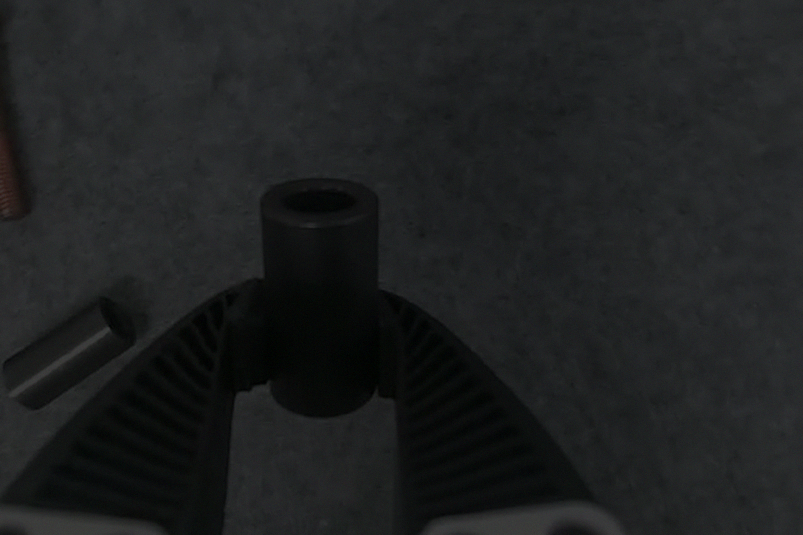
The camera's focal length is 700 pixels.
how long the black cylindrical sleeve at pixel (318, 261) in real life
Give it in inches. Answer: Maybe 1.6 inches.
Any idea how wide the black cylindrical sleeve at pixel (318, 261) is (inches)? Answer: It's about 0.7 inches across.
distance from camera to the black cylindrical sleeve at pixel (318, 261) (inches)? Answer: Around 4.3 inches.
